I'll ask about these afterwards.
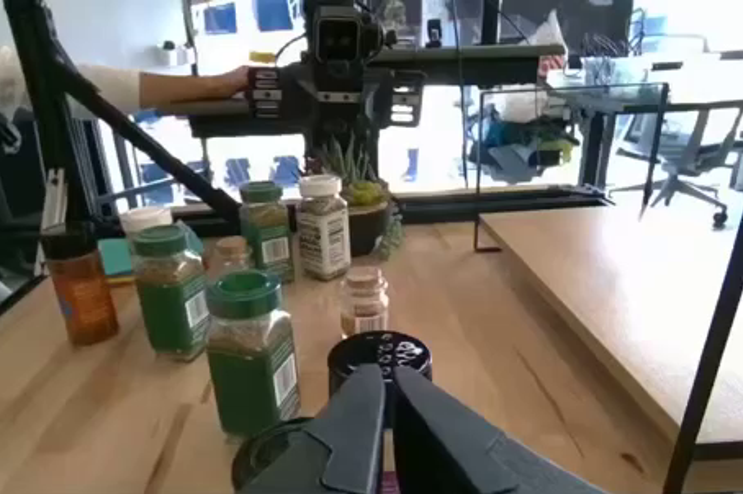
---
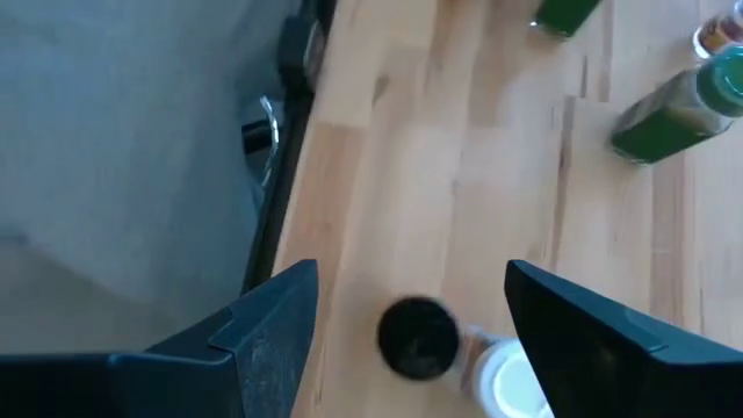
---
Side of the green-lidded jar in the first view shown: left.
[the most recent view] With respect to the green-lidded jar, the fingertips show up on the left side of the frame.
